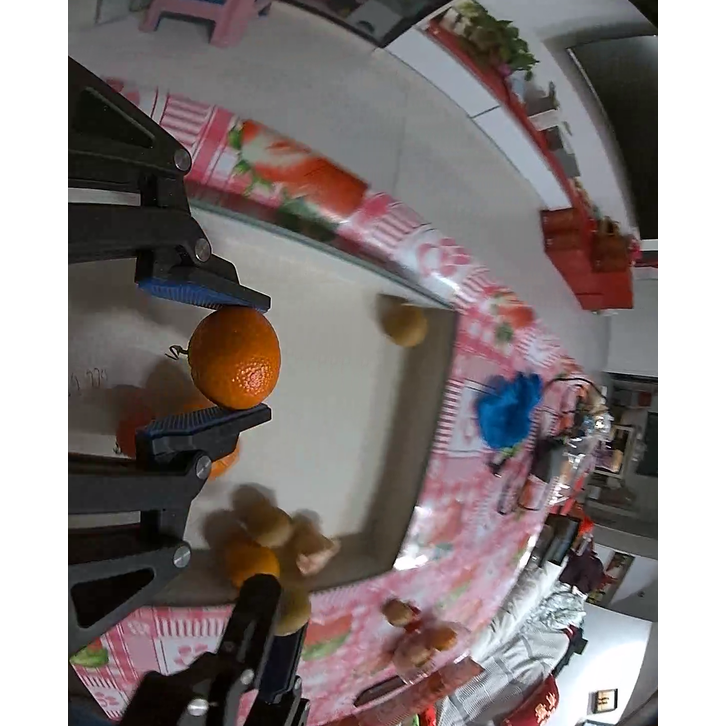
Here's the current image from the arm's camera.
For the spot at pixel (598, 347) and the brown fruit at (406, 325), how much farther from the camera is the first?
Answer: Something like 2766 mm.
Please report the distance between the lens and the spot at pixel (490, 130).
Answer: Its depth is about 1105 mm.
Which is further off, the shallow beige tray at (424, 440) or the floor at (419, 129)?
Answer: I'd go with the floor.
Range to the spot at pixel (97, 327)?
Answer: I'd estimate 106 mm.
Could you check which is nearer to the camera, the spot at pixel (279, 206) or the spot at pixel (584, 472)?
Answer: The spot at pixel (279, 206), it seems.
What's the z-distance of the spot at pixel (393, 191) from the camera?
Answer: It's 904 mm away.
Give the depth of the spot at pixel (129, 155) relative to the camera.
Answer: I'd estimate 39 mm.
